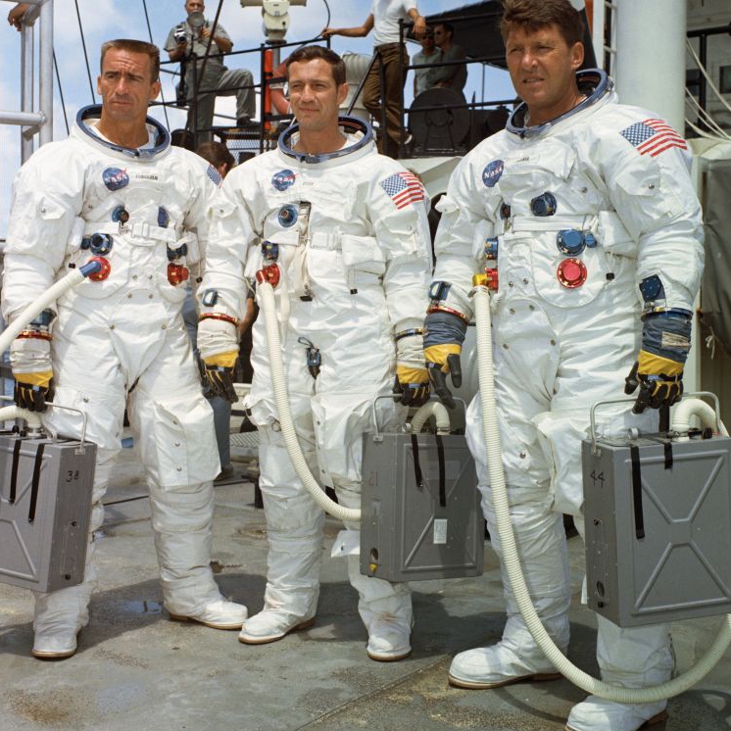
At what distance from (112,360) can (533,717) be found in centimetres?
192

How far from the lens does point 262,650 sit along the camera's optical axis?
383 cm

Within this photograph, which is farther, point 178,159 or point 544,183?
point 178,159

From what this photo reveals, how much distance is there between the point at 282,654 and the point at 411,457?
34.6 inches

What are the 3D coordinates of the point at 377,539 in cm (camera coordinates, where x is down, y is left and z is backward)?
(59, -4, -357)

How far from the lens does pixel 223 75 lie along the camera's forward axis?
10.6m

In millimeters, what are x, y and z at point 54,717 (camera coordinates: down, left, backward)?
(1054, 932, -3174)

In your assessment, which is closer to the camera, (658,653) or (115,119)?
(658,653)

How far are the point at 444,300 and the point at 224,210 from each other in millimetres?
948

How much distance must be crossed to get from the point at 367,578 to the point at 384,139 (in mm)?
5647

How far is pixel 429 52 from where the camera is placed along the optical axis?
983 cm

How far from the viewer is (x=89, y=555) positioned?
3907 mm

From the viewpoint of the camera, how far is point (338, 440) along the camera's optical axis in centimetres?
372

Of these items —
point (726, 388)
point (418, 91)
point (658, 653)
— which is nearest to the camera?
point (658, 653)

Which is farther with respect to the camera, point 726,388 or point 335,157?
point 726,388

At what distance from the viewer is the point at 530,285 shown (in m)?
3.23

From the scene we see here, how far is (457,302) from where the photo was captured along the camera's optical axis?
11.7ft

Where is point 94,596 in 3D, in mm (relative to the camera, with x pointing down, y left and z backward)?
(986, 1160, -4507)

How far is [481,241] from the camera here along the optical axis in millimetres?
3464

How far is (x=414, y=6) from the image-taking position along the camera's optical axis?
9291 mm

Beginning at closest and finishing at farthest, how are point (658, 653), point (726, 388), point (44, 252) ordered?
point (658, 653), point (44, 252), point (726, 388)

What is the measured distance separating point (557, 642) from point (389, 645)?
596 mm

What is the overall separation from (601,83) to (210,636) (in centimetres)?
246
